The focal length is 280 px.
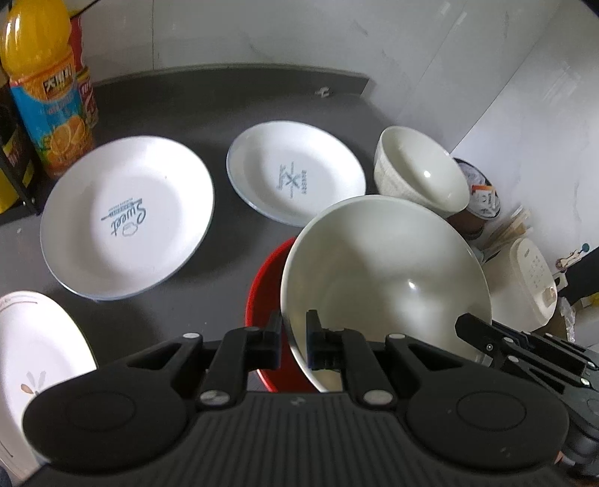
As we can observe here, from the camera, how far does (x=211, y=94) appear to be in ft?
1.38

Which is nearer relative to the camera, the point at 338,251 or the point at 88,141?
the point at 338,251

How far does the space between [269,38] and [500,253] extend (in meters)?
0.65

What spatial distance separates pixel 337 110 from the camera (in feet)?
1.59

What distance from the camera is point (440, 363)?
0.08 m

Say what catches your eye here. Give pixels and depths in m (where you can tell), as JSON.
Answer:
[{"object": "red bowl", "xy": [264, 300], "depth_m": 0.203}, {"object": "flower-patterned plate", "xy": [34, 348]}, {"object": "smaller white bowl", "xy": [419, 176], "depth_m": 0.417}, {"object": "large white bowl", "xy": [386, 270], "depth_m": 0.222}]

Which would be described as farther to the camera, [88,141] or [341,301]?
[88,141]

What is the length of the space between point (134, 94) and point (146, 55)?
0.231 ft

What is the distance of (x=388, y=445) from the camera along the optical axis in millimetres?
43

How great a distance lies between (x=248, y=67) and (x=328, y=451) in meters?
0.52

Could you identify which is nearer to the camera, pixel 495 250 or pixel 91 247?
pixel 91 247

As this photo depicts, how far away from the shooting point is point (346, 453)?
4.2cm

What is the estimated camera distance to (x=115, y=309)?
239 mm

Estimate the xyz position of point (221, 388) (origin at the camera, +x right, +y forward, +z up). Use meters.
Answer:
(-0.018, 0.062, -0.035)

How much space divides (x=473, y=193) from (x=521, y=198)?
0.769 ft

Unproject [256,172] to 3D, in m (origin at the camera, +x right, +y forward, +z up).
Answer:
(-0.050, 0.348, 0.100)

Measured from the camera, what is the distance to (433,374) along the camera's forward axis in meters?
0.07

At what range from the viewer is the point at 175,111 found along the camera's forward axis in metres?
0.38
